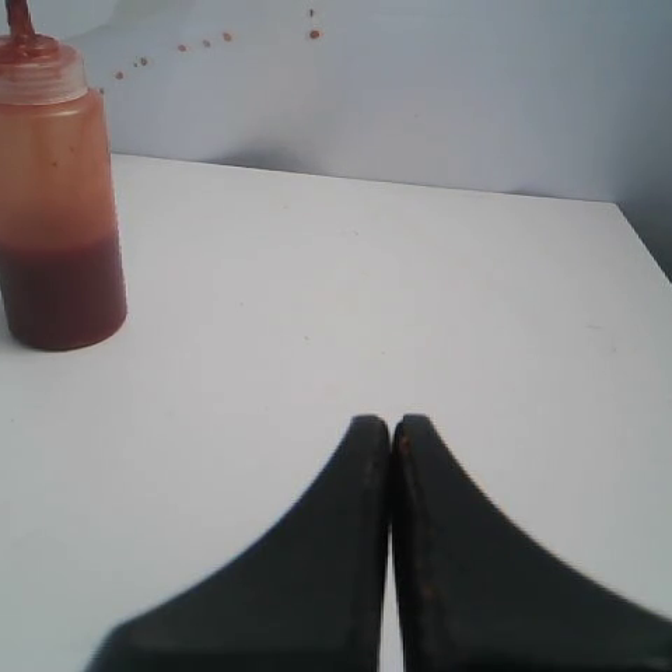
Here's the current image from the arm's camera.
Operator: Suppose two copies of the bottle seen at [34, 115] slid sideways at the same speed in opposite directions. Which way, right or left, is the one that exits the photo last going?
Robot: right
Operator: If the photo were read like a map with north at the top, which of the red sauce seen at [65, 294] or the bottle seen at [34, 115] would be further south?
Robot: the red sauce
